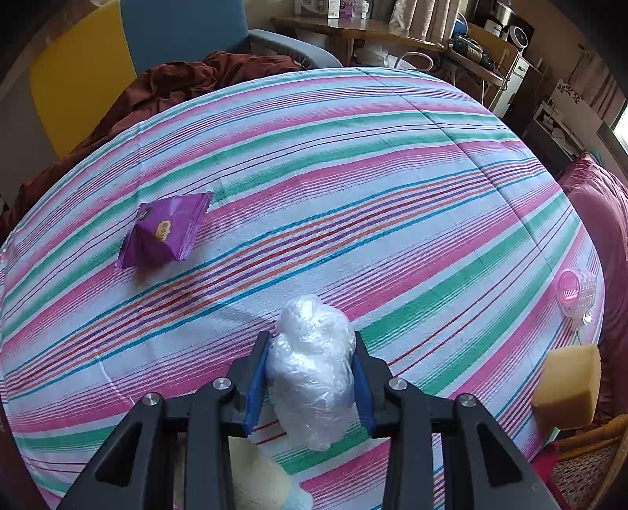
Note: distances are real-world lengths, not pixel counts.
- Please compute the straight-line distance between point column 198, row 271 and point column 468, row 237. Don't use digits.
- Eight inches
- Please compute the straight-line distance between the purple packet located at column 165, row 232 and point column 387, row 329. Don't use digits.
- Six inches
- Please compute the straight-line distance between point column 153, row 345 and point column 262, row 317. Don't use digits.
- Three inches
- Please compute the straight-line distance between point column 110, row 273 and point column 198, row 160. Don't use digits.
- Five inches
- Check whether the distance from the camera to point column 198, row 160 exceeds 16 inches. True or false?
- False
- ok so point column 468, row 237 and the purple packet located at column 165, row 232, which one is further away from the camera in this shot
- Point column 468, row 237
- What's the range from the camera to point column 110, row 273? Don't use digits.
- Five inches
